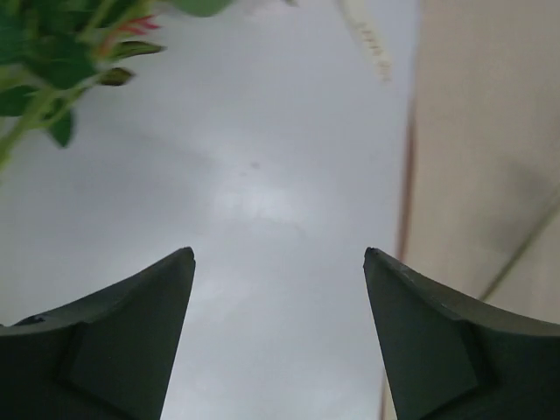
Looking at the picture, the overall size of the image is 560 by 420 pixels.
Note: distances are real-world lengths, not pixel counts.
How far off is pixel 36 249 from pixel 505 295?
527 millimetres

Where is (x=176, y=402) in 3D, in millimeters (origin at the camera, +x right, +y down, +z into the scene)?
(-90, 157, 287)

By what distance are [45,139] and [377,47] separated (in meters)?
0.272

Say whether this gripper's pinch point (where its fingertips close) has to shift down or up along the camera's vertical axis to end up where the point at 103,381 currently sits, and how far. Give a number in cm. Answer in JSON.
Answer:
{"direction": "down", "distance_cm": 2.0}

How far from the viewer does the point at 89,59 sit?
201 millimetres

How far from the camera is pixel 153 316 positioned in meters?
0.103

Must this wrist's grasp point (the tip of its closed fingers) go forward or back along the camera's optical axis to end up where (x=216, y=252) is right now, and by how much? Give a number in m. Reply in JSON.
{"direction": "forward", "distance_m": 0.137}

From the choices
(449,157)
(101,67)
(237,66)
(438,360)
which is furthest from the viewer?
(449,157)

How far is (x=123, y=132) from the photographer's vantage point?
24.1 cm

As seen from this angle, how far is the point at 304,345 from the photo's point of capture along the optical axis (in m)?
0.344

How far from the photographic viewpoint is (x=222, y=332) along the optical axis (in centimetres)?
30.5

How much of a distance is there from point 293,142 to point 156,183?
0.116 meters

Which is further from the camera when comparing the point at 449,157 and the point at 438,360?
the point at 449,157

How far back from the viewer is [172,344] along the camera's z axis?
0.120 meters

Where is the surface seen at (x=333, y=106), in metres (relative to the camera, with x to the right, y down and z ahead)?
(0.045, -0.095, 0.298)

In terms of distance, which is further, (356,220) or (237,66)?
(356,220)

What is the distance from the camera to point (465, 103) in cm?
35.6

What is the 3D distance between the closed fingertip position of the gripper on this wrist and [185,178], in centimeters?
14.3

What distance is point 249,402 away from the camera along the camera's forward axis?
1.095 feet

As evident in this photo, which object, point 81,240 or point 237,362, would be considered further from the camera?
point 237,362

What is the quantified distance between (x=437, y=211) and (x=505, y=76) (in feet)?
0.540

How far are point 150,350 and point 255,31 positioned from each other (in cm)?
24.2

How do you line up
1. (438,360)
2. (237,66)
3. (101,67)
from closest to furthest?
(438,360) → (101,67) → (237,66)

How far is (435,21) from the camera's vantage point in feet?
1.052

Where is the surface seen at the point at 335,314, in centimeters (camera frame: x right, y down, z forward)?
(5.4, 10.1, 35.0)

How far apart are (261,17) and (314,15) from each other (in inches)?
1.81

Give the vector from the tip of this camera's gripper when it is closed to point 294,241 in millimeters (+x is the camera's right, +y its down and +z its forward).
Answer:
(13, 6, 163)
